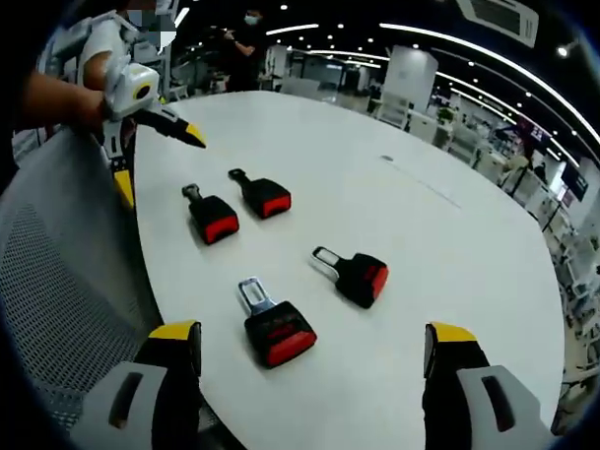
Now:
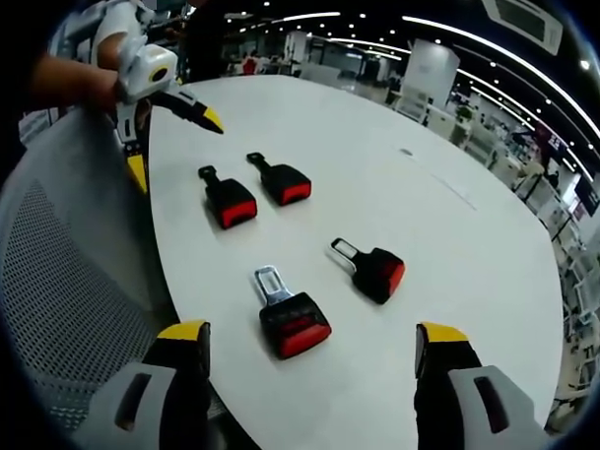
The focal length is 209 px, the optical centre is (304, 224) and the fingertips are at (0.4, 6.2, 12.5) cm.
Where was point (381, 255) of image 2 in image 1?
[364, 260]
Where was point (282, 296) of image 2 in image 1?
[266, 306]
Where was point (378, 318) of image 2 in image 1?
[365, 322]
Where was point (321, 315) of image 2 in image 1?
[305, 322]
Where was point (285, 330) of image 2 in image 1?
[270, 338]
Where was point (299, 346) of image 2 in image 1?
[285, 354]
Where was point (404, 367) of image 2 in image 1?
[395, 369]
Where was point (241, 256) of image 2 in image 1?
[226, 270]
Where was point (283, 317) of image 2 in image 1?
[267, 326]
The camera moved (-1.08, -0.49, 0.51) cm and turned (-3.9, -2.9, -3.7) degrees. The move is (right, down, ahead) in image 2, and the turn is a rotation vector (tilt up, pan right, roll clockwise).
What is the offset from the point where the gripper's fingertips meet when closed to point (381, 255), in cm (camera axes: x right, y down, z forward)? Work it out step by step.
Match in image 1: (364, 260)
Lens distortion: small
Without the rotation = (364, 260) rotated by (3.9, 2.9, 3.7) degrees = (373, 250)
Shift in x = 373 - 381 = -8 px, too small to triangulate
Depth by eye ≈ 21.7 cm
Right of the camera ≈ 8.5 cm
Down from the camera ≈ 3.4 cm
Offset = (right, down, depth) - fingertips = (8.5, 3.4, 21.7) - (0.4, 6.2, 12.5) = (8.1, -2.8, 9.2) cm
Is that point where the fingertips would close? no
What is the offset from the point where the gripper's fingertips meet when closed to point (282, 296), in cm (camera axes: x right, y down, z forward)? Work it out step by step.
Match in image 1: (266, 306)
Lens distortion: small
Without the rotation = (266, 306) rotated by (3.9, 2.9, 3.7) degrees = (273, 287)
Shift in x = 273 - 282 = -9 px, too small to triangulate
Depth by eye ≈ 18.9 cm
Right of the camera ≈ -2.1 cm
Down from the camera ≈ 6.9 cm
Offset = (right, down, depth) - fingertips = (-2.1, 6.9, 18.9) - (0.4, 6.2, 12.5) = (-2.5, 0.7, 6.4) cm
Is that point where the fingertips would close? no
